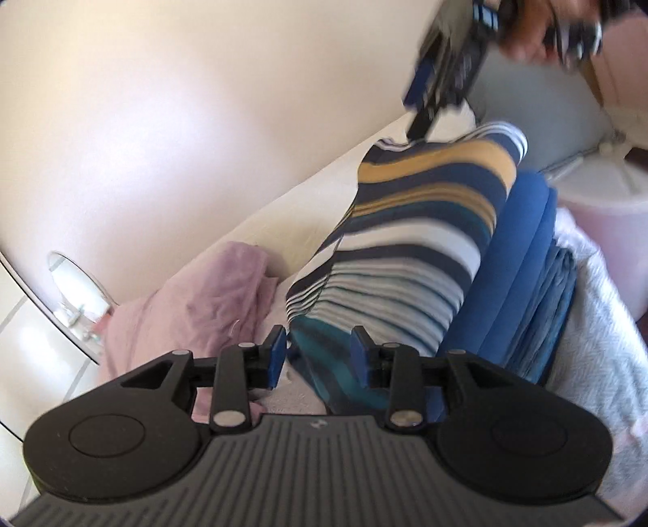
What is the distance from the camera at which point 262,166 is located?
2.848ft

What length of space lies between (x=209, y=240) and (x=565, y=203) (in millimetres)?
1070

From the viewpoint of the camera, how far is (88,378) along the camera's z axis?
1.222 m

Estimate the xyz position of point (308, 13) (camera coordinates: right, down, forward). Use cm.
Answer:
(-3.2, -66.4, 59.8)

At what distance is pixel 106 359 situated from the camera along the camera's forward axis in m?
0.734

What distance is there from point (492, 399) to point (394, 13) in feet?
2.897

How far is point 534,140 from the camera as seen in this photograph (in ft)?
1.777

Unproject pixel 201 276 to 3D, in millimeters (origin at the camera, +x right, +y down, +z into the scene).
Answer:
(-275, 31, 664)

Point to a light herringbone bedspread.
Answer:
[599,356]

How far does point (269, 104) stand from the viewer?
2.490 ft

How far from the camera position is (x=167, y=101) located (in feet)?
2.436

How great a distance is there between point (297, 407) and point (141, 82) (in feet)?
3.237

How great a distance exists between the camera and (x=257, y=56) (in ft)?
2.218

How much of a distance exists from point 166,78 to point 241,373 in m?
0.954

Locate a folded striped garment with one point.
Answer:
(409, 251)

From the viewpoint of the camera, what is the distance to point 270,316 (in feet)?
2.039

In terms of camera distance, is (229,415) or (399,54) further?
(399,54)

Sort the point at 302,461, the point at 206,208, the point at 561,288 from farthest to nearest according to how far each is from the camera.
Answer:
the point at 206,208 → the point at 561,288 → the point at 302,461

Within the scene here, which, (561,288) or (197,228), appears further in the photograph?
(197,228)
